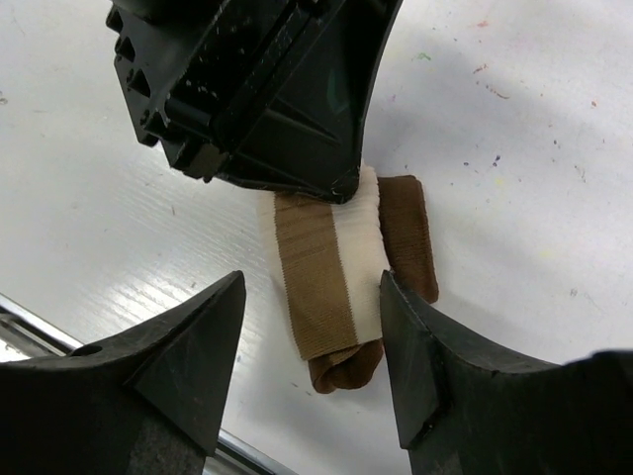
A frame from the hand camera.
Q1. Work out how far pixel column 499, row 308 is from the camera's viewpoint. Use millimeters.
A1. 187 mm.

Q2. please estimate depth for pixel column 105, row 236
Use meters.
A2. 0.194 m.

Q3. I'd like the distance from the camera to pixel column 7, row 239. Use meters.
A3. 0.194 m.

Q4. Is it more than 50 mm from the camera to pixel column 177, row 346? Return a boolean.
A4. True

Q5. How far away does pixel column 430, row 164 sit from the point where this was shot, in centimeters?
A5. 19.9 cm.

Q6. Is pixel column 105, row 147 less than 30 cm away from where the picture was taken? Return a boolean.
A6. True

